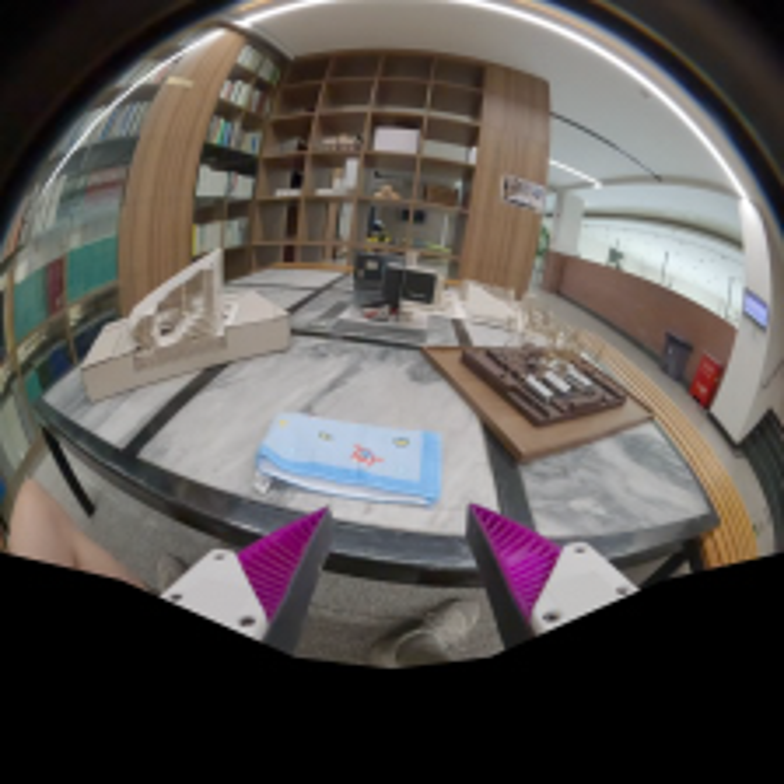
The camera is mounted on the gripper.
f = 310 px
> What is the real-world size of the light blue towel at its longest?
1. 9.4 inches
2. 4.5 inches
1. 9.4 inches
